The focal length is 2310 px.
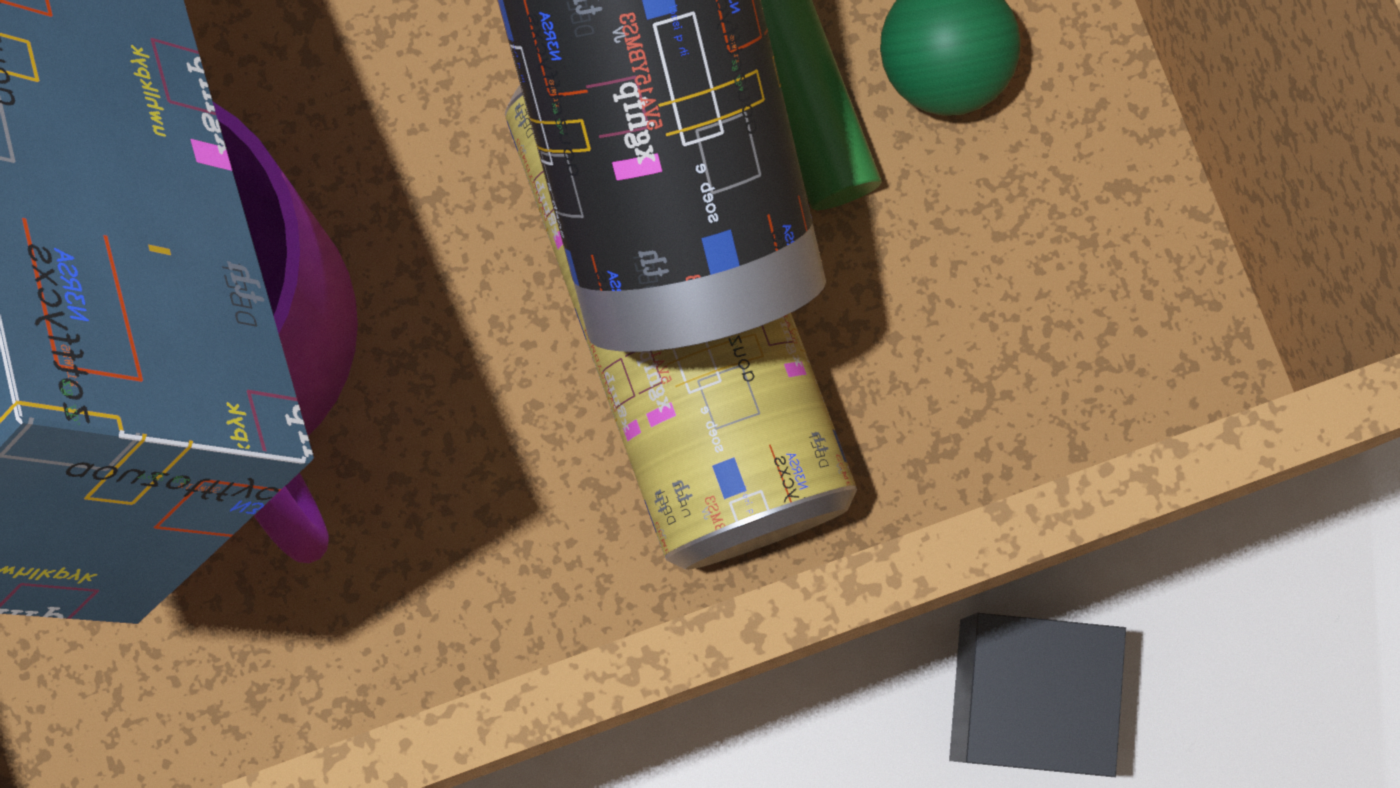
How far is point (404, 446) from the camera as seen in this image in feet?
2.06

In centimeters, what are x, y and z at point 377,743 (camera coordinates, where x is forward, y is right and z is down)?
(45.3, -6.3, 6.9)

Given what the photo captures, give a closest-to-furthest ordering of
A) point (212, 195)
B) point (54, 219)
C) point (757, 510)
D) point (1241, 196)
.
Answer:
point (54, 219), point (212, 195), point (757, 510), point (1241, 196)

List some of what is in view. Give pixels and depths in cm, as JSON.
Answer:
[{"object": "ball", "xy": [950, 52], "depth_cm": 60.9}]

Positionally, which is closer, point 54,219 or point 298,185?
point 54,219

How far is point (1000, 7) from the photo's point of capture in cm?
61.5

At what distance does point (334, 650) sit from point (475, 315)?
99 mm

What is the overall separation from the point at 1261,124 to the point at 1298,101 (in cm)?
3.1

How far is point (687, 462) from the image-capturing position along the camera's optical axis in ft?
1.90

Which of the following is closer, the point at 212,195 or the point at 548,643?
the point at 212,195

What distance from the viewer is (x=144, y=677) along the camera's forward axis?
2.034 feet

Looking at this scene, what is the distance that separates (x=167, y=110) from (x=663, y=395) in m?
0.16

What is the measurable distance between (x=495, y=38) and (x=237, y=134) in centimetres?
12.2

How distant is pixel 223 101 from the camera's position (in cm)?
64.3

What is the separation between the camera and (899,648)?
2.052ft

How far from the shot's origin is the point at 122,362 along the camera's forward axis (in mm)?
428

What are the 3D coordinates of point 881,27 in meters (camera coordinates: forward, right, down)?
(0.647, 0.051, -0.103)

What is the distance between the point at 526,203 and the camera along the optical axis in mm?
639
